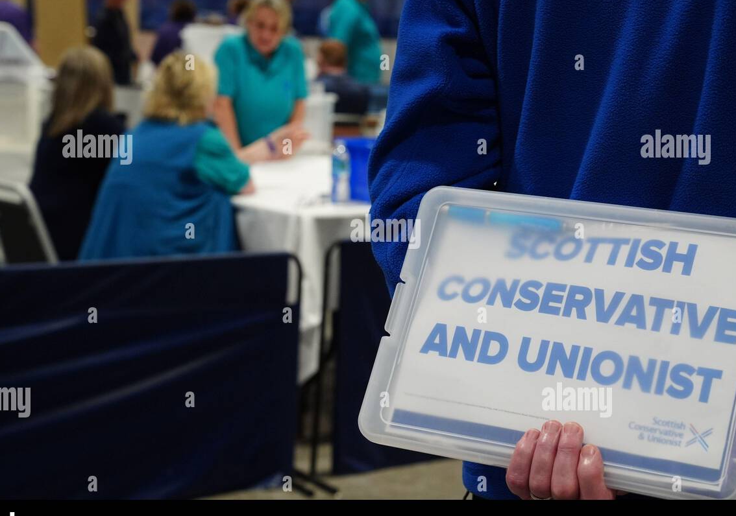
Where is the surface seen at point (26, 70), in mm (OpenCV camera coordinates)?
(-2029, -1116, 6207)

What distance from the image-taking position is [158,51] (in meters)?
8.53

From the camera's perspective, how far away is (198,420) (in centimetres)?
310

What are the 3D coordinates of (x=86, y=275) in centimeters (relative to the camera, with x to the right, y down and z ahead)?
(-75, 5, 277)

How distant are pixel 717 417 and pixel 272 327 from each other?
8.11ft

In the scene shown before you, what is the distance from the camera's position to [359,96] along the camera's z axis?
667cm

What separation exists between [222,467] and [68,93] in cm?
167

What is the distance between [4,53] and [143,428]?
427 cm

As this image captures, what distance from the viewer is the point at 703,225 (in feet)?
2.93

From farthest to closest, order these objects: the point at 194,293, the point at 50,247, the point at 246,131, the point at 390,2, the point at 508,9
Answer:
the point at 390,2
the point at 246,131
the point at 50,247
the point at 194,293
the point at 508,9

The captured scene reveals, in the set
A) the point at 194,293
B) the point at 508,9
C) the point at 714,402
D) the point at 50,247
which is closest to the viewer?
the point at 714,402

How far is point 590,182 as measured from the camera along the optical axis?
3.27ft

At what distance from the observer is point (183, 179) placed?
368cm

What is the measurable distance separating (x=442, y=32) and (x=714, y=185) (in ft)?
0.99

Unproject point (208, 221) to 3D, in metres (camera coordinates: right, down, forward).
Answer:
(-0.58, -0.13, 3.75)

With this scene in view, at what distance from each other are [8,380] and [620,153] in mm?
2140

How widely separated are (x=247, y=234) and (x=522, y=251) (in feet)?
9.79

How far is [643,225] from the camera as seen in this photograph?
906mm

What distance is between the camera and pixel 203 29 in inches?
283

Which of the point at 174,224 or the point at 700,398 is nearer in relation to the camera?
the point at 700,398

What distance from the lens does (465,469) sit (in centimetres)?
108

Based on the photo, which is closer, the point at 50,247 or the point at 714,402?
the point at 714,402

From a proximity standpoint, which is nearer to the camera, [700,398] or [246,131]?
[700,398]
